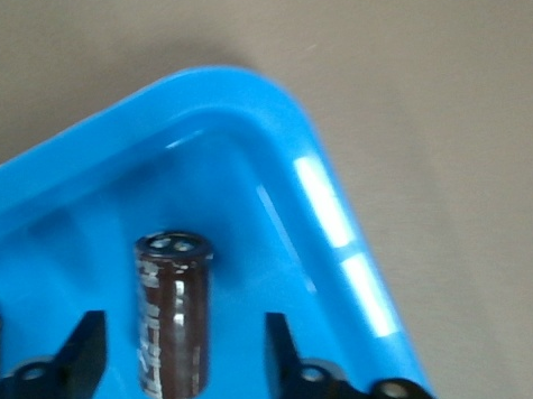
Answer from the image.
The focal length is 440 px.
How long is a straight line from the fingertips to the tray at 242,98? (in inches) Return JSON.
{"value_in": 3.8}
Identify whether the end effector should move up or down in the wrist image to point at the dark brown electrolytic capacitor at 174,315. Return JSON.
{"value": "up"}
